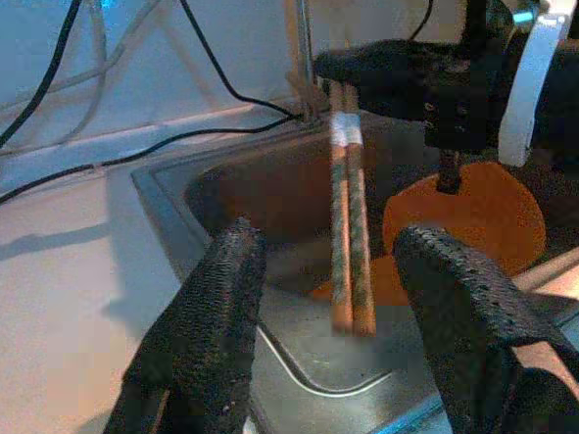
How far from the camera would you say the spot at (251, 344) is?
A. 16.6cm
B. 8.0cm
B
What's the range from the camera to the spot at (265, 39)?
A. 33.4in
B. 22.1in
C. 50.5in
B
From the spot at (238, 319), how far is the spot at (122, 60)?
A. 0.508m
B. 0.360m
A
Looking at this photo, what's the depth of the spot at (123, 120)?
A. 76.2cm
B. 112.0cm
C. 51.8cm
C
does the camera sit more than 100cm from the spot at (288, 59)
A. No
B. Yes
A
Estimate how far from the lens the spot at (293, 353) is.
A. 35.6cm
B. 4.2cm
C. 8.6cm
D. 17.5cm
D
